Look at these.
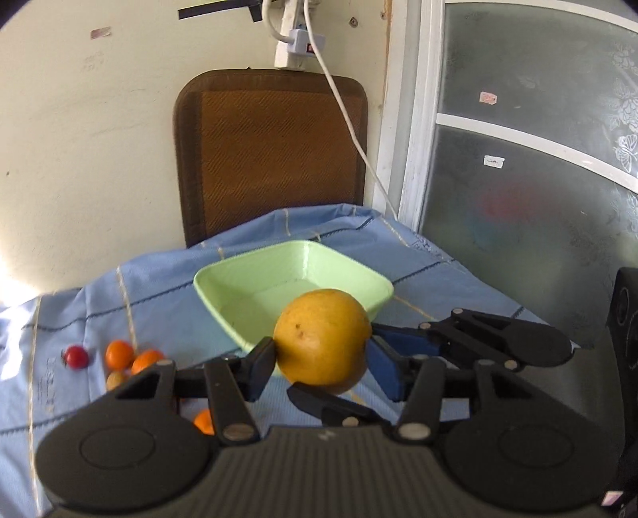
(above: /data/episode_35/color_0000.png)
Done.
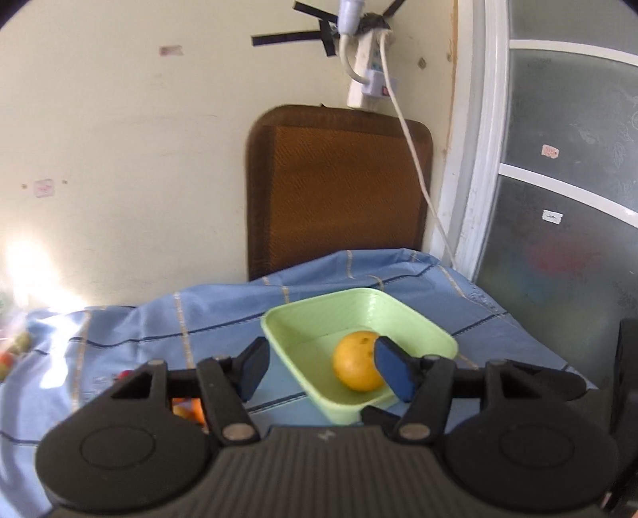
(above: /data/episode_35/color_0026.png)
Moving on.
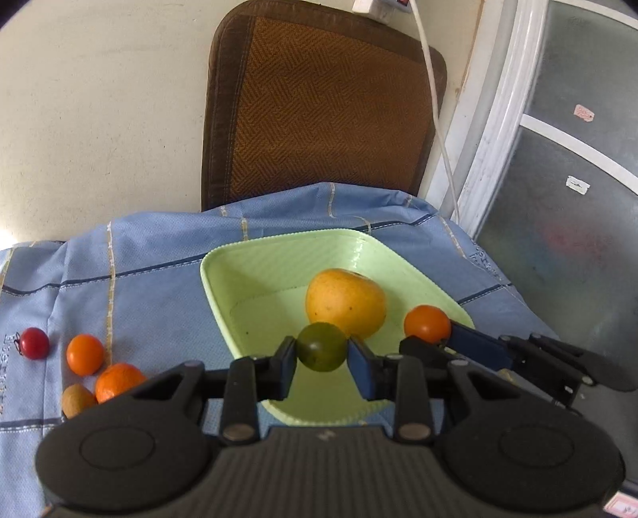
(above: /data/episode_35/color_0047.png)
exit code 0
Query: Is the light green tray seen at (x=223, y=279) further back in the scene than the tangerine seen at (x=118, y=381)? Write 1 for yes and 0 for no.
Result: 1
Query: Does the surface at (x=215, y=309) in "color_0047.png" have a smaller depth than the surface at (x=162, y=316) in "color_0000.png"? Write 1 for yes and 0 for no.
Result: 1
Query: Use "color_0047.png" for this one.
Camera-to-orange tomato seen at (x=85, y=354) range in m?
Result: 0.149 metres
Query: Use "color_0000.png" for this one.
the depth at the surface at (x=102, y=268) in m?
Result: 0.371 metres
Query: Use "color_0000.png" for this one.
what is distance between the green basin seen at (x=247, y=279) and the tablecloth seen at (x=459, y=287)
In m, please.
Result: 0.299 metres
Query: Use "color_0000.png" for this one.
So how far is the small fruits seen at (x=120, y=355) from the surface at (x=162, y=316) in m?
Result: 0.094 metres
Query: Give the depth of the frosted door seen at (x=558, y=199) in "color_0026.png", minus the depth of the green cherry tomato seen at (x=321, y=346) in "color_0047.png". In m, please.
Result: 0.250 metres
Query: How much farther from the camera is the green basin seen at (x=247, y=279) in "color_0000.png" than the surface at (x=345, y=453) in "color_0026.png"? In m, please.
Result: 0.306 metres
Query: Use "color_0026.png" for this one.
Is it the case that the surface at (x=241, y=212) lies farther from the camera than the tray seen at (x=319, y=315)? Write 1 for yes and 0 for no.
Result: 1
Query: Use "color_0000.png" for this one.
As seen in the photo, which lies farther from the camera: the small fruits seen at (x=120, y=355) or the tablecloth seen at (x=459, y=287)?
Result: The tablecloth
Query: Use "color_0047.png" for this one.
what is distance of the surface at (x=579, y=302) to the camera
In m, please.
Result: 0.351 metres
